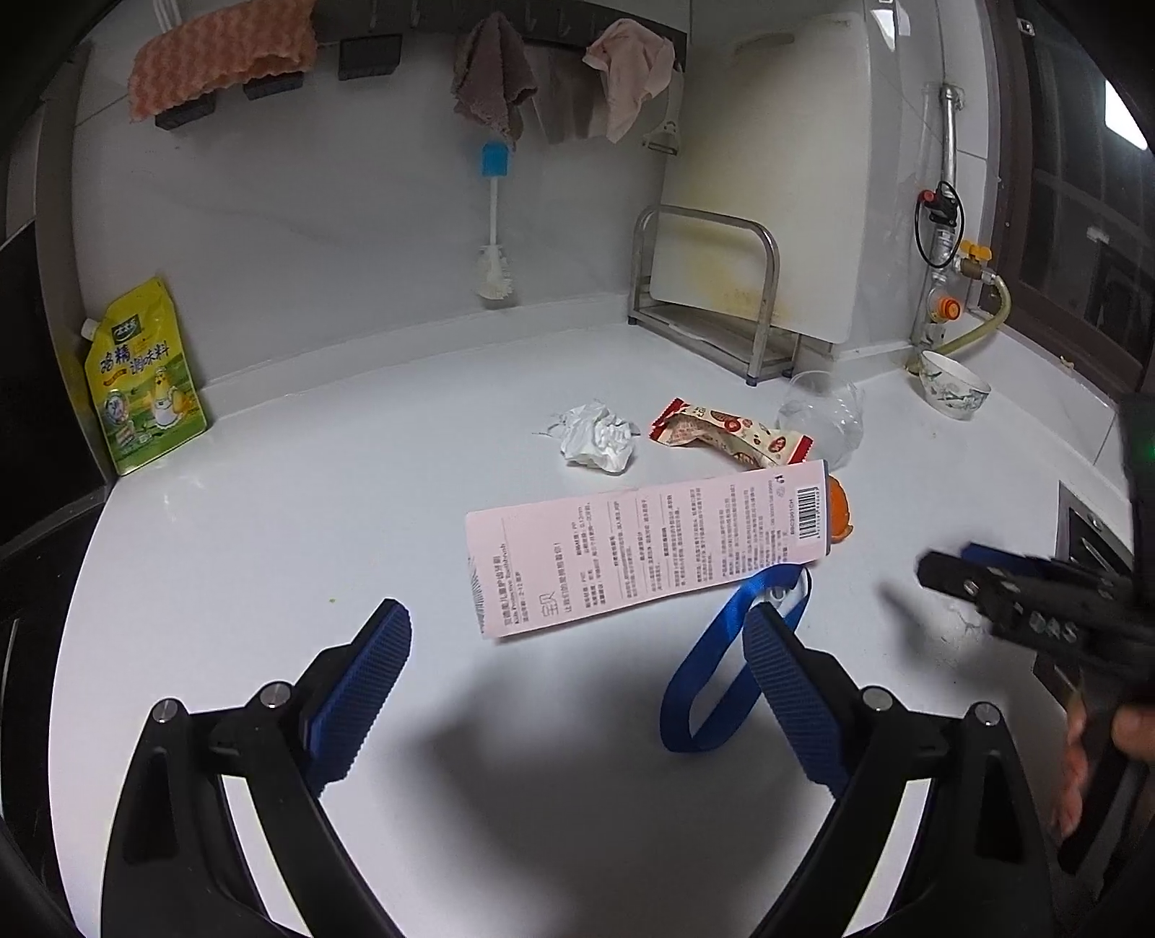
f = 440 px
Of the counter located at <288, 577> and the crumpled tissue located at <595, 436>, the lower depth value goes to the counter.
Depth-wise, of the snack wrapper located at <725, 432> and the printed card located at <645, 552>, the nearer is the printed card.
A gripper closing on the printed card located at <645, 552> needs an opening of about 0.05 metres.
